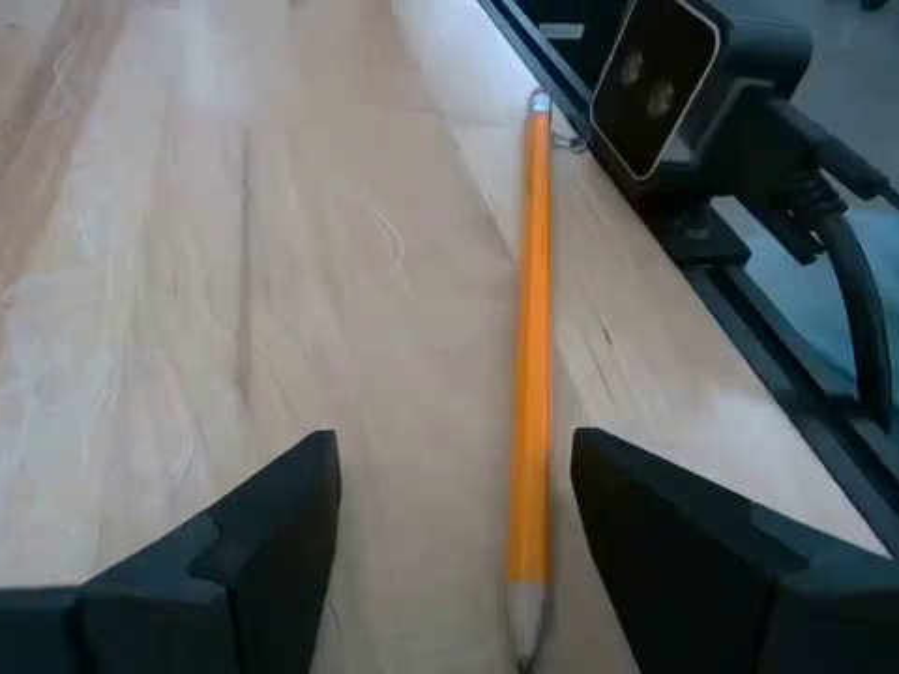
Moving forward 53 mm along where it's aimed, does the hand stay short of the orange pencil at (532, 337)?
No
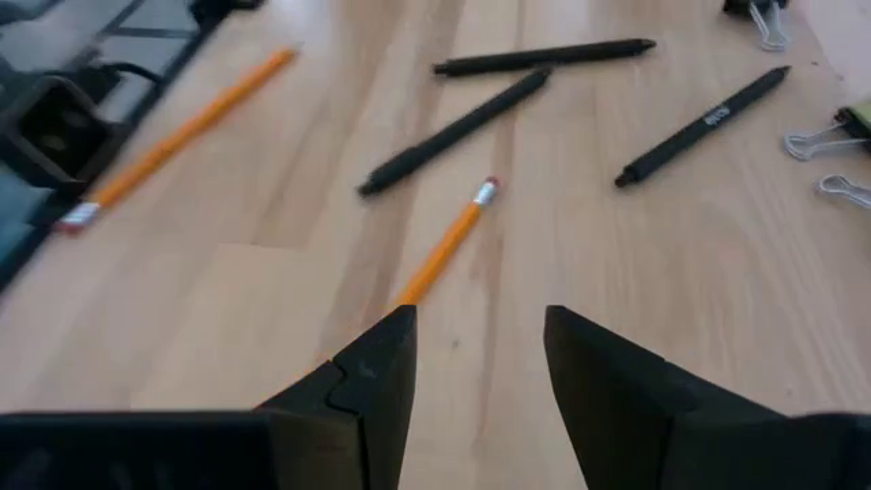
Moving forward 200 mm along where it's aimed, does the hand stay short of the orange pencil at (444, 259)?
No
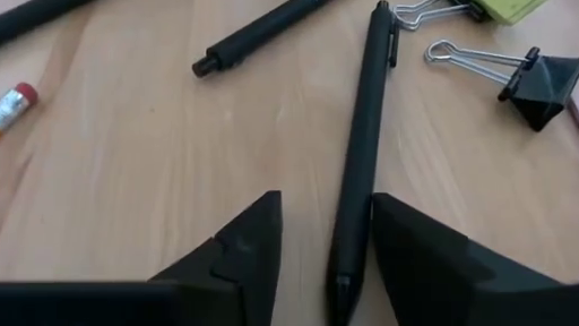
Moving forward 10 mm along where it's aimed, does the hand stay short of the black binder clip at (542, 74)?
Yes
